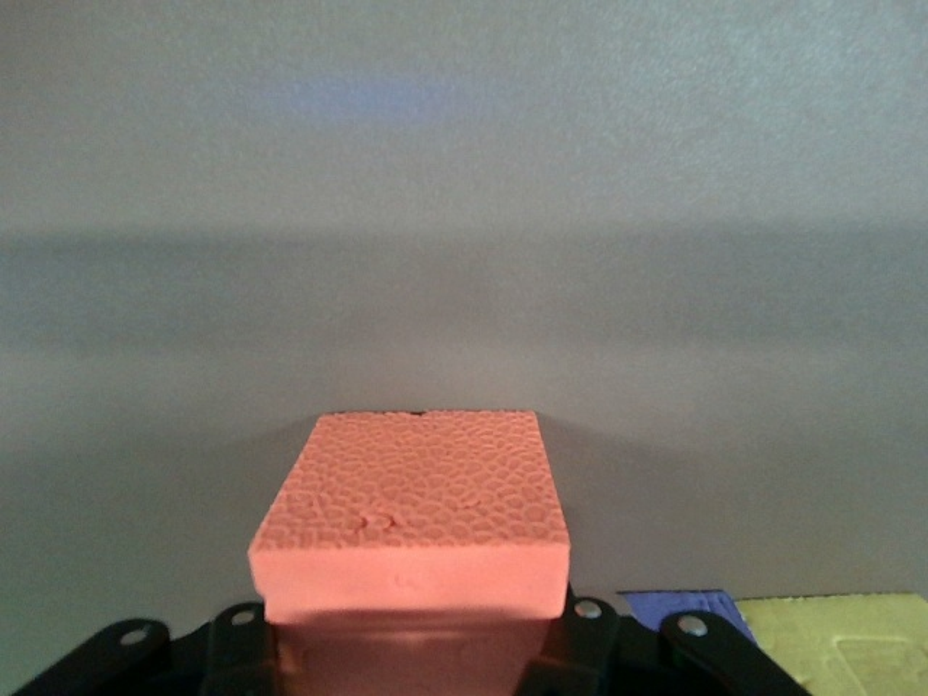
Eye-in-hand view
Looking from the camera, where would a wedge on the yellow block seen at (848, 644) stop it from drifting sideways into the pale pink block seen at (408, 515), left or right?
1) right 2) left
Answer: 2)
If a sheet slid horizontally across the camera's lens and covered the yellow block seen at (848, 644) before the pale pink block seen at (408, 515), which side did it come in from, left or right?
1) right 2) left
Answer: 1)
